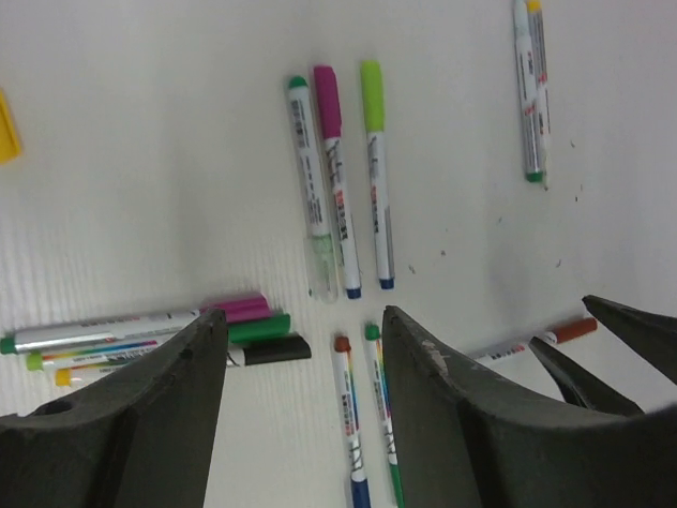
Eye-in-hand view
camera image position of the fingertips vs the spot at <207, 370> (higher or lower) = higher
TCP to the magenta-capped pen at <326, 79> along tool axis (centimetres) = 17
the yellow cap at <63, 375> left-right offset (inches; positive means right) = -5
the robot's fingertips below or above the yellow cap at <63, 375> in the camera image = above
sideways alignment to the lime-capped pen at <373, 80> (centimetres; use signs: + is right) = +4
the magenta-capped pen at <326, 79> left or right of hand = right
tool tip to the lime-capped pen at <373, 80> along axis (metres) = 0.18
